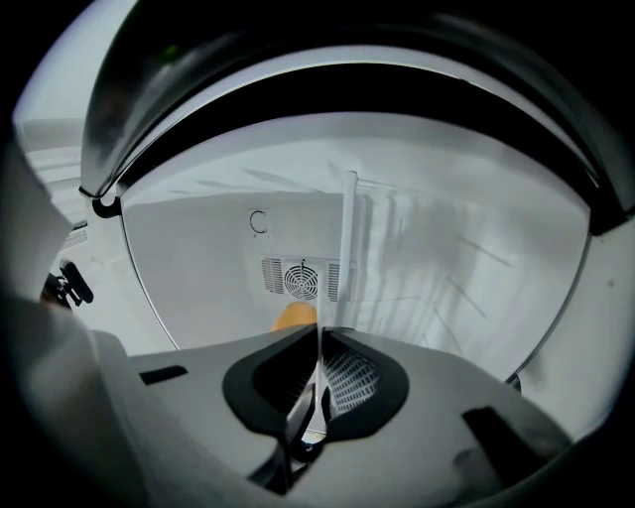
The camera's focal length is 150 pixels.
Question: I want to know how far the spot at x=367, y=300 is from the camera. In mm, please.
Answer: 278 mm

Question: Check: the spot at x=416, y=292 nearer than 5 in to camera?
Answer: no

